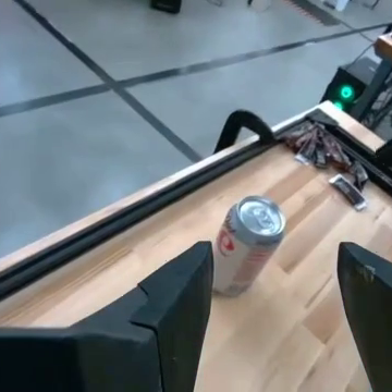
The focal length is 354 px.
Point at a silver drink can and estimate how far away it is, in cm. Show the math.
Location: (249, 242)
Opposite edges: (218, 233), (268, 258)
Size in pixels = √((268 - 218)² + (258 - 233)²) = 56 px
True size ≈ 6.0 cm
Distance = focal length · true size / size in pixels = 354 · 6.0 / 56 = 37.9 cm
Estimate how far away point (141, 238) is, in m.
0.449
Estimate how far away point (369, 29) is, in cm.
484.6
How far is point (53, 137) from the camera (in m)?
1.668
